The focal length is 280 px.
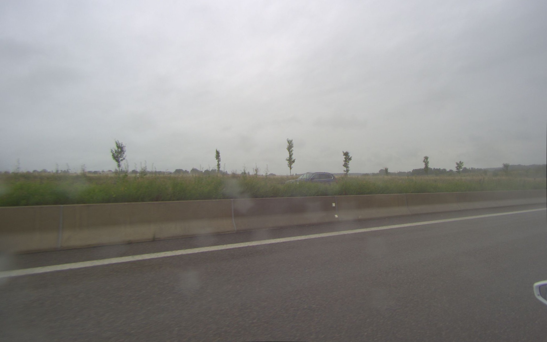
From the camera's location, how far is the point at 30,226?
518 centimetres

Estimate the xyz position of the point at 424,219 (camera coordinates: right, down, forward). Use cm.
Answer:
(481, 145, 909)

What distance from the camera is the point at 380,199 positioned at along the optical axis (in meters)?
10.0

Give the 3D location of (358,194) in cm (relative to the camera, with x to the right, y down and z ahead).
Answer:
(282, 71, 959)

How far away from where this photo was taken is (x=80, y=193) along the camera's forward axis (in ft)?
19.2

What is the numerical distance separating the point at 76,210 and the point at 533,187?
2248cm

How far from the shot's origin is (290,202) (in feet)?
26.7

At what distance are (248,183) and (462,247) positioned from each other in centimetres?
521

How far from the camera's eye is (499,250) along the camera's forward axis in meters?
5.64

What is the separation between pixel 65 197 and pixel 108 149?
24378 millimetres

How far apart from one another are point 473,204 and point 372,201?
22.1 ft

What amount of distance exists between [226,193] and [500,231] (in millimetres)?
7319

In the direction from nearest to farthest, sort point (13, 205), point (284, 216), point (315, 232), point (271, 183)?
point (13, 205), point (315, 232), point (284, 216), point (271, 183)

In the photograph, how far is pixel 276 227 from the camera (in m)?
7.62

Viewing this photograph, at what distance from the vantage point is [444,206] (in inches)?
464

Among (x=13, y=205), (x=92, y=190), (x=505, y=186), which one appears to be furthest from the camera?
(x=505, y=186)

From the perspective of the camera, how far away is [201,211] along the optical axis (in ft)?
22.3

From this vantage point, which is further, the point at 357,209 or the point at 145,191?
the point at 357,209

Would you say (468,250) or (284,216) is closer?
(468,250)

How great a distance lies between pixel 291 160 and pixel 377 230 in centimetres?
3041

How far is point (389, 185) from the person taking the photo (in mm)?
10826

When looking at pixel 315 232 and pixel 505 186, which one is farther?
pixel 505 186

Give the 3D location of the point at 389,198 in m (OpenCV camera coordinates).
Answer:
(4.18, 0.88, 10.28)
